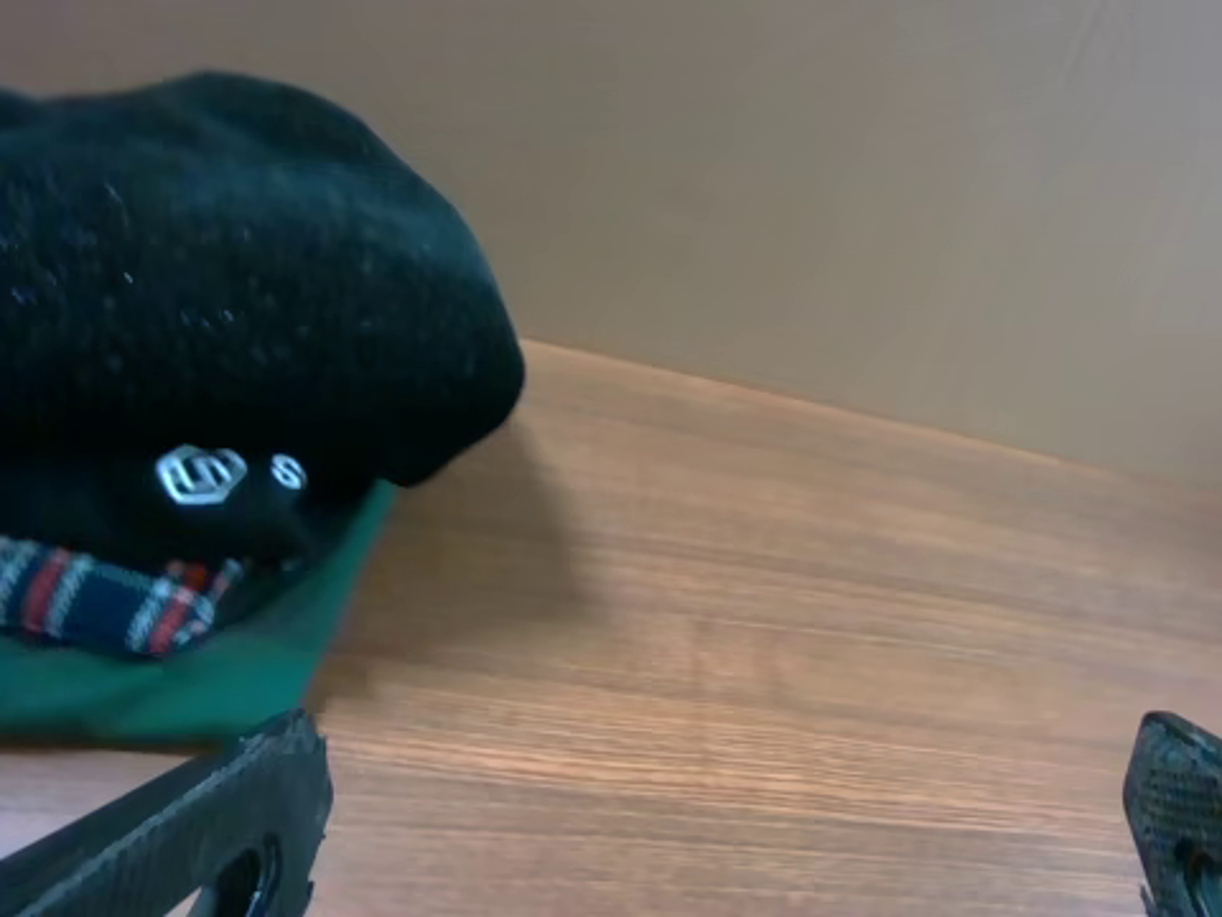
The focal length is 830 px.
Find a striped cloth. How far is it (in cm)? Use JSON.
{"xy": [6, 584], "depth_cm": 23.9}
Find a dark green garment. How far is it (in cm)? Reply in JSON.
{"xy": [11, 689], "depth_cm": 24.1}
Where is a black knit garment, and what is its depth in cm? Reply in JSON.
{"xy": [210, 284], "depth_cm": 24.6}
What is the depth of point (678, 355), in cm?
62.5
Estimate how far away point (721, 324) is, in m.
0.616
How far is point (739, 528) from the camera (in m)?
0.472
